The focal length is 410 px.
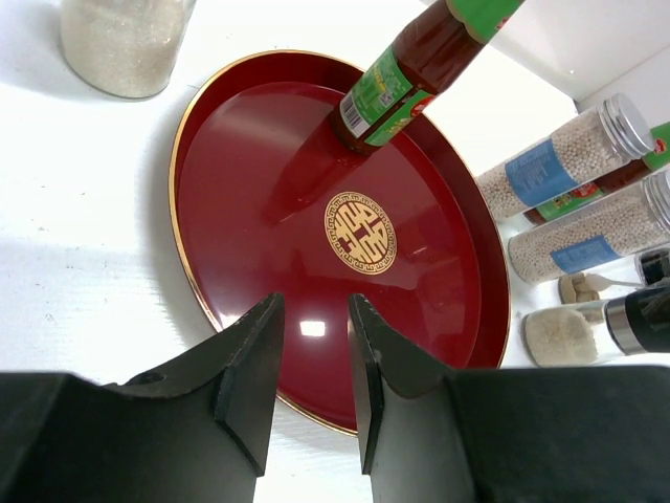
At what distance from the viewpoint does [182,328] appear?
0.225 m

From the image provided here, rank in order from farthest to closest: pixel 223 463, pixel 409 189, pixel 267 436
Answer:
pixel 409 189
pixel 267 436
pixel 223 463

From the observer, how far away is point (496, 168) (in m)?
0.427

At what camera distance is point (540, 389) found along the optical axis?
0.105ft

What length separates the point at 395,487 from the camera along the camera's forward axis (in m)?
0.068

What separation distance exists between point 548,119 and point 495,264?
40.2 centimetres

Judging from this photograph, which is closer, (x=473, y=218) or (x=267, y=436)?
(x=267, y=436)

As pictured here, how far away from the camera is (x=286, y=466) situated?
0.750 ft

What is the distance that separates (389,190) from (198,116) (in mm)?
172

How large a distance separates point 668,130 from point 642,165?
0.116 feet

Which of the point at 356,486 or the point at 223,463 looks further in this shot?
the point at 356,486

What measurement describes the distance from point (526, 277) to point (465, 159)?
0.145 m

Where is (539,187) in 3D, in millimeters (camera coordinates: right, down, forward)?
(205, -68, 391)

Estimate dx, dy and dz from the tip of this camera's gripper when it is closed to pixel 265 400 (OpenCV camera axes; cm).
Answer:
(-1.3, 2.4, -3.3)

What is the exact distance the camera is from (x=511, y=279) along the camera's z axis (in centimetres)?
42.7

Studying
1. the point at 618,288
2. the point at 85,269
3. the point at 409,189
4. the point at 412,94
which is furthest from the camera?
the point at 618,288

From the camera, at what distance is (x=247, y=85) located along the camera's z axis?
11.97 inches

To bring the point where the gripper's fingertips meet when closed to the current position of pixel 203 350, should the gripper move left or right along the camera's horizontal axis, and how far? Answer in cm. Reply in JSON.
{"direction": "left", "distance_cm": 2.3}

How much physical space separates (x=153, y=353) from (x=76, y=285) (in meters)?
0.051

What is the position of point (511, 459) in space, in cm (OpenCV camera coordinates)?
(1.3, 1.4, 2.9)

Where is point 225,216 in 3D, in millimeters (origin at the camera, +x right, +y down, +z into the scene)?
(-65, -26, 261)

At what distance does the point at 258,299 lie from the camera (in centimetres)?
25.3

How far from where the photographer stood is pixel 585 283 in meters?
0.468

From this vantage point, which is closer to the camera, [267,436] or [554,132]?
[267,436]

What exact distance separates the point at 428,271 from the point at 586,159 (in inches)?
6.81

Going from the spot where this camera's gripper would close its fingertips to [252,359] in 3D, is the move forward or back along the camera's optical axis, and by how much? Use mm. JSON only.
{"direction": "back", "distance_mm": 51}

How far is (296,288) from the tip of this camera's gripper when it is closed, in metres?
0.123
